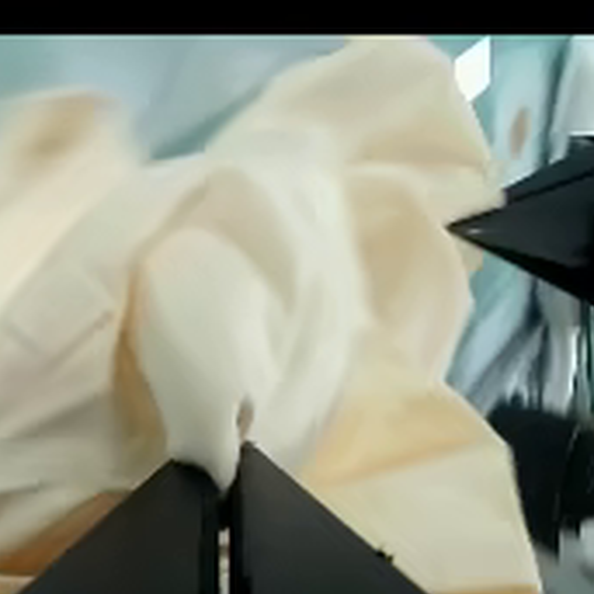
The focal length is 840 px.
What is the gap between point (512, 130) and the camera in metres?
0.67

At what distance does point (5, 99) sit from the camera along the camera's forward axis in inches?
10.18

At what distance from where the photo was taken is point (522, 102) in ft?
2.23

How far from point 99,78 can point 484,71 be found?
37.6cm

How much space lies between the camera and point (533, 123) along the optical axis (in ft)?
2.32

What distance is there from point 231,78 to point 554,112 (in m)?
0.47

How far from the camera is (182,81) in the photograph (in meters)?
0.33

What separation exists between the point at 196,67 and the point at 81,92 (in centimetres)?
6.2

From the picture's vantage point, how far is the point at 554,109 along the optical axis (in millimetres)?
745

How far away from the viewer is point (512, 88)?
2.148 feet

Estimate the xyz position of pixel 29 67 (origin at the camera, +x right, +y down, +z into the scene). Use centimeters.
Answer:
(-8.5, -7.3, 26.4)

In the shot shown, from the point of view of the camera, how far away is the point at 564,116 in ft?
2.53

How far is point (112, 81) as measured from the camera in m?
0.30

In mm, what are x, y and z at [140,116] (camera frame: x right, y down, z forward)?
(-58, -67, 310)

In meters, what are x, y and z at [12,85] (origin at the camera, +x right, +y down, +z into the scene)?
(-0.089, -0.067, 0.260)
